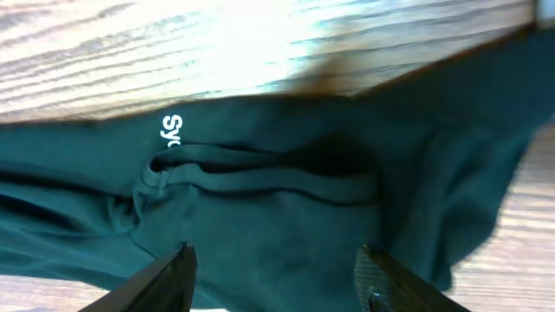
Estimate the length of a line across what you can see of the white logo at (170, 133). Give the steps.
Physical size ≈ 2.1 cm
Opposite edges: (169, 146), (173, 116)
Size in the image = sqrt((173 - 169)^2 + (146 - 116)^2) = 30 px
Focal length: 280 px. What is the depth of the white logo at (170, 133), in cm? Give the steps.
Distance = focal length * physical size / size in the image = 280 * 2.1 / 30 = 19.6 cm
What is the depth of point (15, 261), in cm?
24.8
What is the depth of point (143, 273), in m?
0.070
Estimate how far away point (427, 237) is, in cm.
17.3
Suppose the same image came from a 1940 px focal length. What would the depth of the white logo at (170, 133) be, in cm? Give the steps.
Distance = focal length * physical size / size in the image = 1940 * 2.1 / 30 = 135.8 cm
